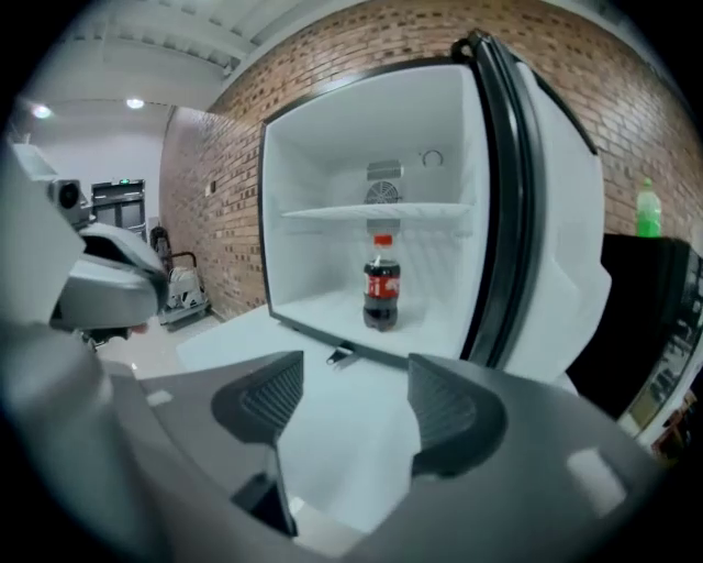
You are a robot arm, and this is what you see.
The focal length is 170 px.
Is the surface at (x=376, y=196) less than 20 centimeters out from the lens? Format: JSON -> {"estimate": false}
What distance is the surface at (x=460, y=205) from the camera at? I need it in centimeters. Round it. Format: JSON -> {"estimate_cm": 18}
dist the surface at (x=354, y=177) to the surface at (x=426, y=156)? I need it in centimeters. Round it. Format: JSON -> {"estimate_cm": 19}
